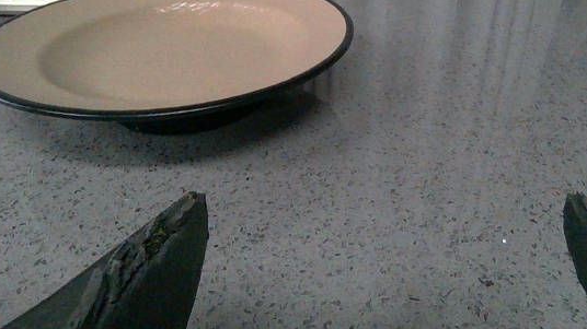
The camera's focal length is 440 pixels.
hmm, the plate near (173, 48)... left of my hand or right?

Left

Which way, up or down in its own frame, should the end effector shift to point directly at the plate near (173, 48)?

Down

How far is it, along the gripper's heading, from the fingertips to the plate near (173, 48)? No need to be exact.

21 cm

